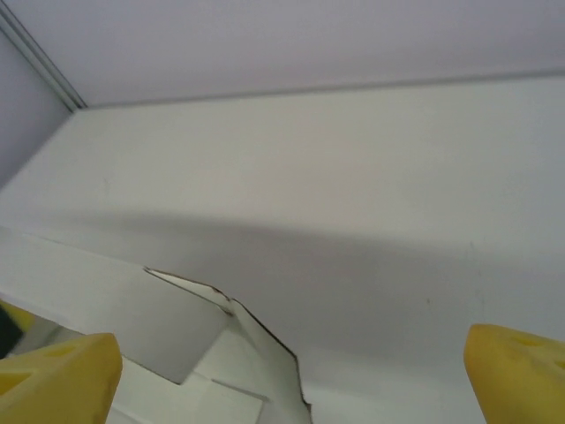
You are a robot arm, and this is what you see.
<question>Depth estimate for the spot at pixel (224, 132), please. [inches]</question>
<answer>21.3 inches</answer>
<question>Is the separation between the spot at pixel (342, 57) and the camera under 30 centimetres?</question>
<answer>no</answer>
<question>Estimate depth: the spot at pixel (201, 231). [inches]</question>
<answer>16.6 inches</answer>
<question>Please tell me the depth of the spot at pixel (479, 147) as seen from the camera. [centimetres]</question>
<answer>39.5 centimetres</answer>
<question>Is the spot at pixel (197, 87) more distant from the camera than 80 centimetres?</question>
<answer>no</answer>
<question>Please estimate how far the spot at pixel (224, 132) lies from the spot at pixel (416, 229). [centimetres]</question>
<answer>32.9 centimetres</answer>
